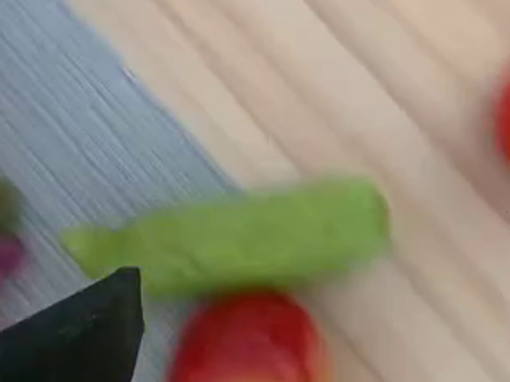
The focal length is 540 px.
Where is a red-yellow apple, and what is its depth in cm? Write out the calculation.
Position in the image: (248, 372)
Edge pixels: (167, 381), (327, 374)
Apparent size = sqrt((327 - 167)^2 + (381 - 374)^2) = 160 px
Physical size: about 5.6 cm
Distance = focal length * physical size / apparent size = 540 * 5.6 / 160 = 18.9 cm
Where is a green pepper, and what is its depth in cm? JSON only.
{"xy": [238, 236], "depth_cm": 20.1}
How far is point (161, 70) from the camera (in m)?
0.248
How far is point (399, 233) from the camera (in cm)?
23.7
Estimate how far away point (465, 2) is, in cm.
25.4
